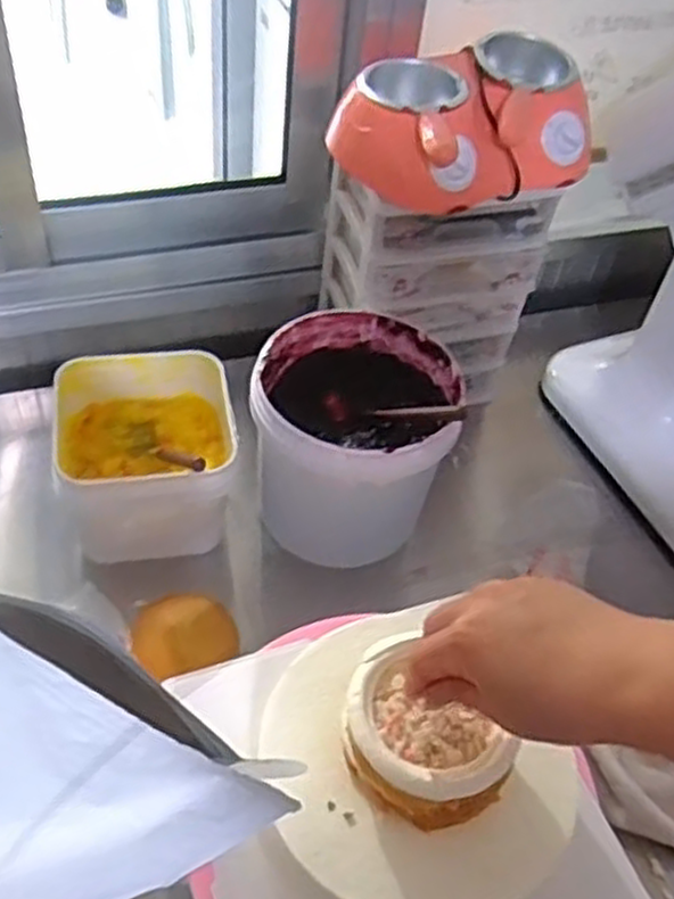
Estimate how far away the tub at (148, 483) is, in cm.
86.9
